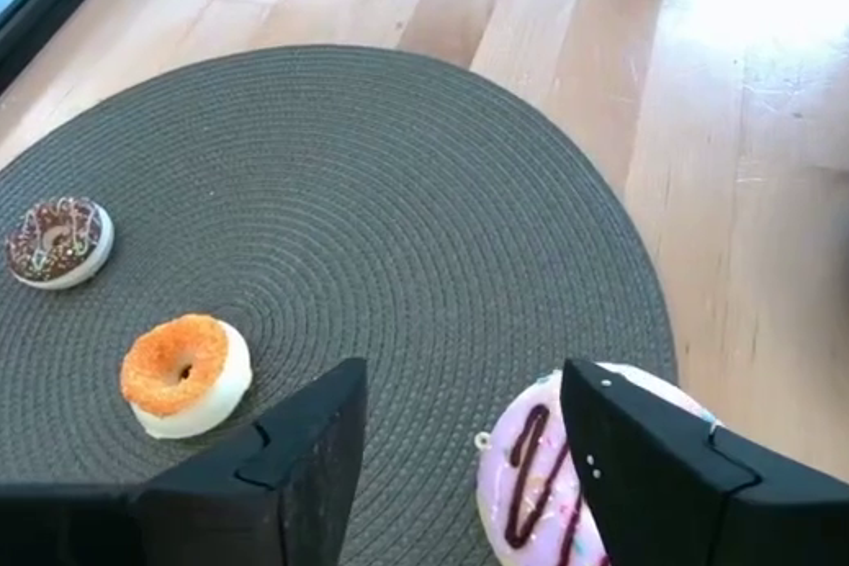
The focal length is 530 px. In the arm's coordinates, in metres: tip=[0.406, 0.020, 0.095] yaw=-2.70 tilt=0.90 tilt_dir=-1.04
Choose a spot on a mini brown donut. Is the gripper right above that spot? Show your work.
Mini brown donut: at (61, 239)
Where the gripper would land: (475, 469)
Error right in the image: about -0.193 m
Error up in the image: about 0.113 m
Image right, in the arm's axes = (cos(yaw), sin(yaw)) = (cos(-2.70), sin(-2.70)) = (-0.904, -0.427)
Image up, in the arm's axes = (-sin(yaw), cos(yaw)) = (0.427, -0.904)
Move = error right * image right + error up * image up = -0.193 * (-0.904, -0.427) + 0.113 * (0.427, -0.904) = (0.223, -0.020) m
New position = tip + move = (0.406, 0.020) + (0.223, -0.020) = (0.629, 0.000) m
Distance to move = sqrt(0.223^2 + (-0.020)^2) = 0.224 m
Lined up (within 0.02 m)? 0.224 >= 0.02, so no
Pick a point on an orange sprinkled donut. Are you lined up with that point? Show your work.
Orange sprinkled donut: at (184, 367)
Where the gripper would land: (475, 469)
Error right in the image: about -0.113 m
Error up in the image: about 0.044 m
Image right, in the arm's axes = (cos(yaw), sin(yaw)) = (cos(-2.70), sin(-2.70)) = (-0.904, -0.427)
Image up, in the arm's axes = (-sin(yaw), cos(yaw)) = (0.427, -0.904)
Move = error right * image right + error up * image up = -0.113 * (-0.904, -0.427) + 0.044 * (0.427, -0.904) = (0.121, 0.008) m
New position = tip + move = (0.406, 0.020) + (0.121, 0.008) = (0.527, 0.028) m
Distance to move = sqrt(0.121^2 + 0.008^2) = 0.121 m
Lined up (within 0.02 m)? 0.121 >= 0.02, so no
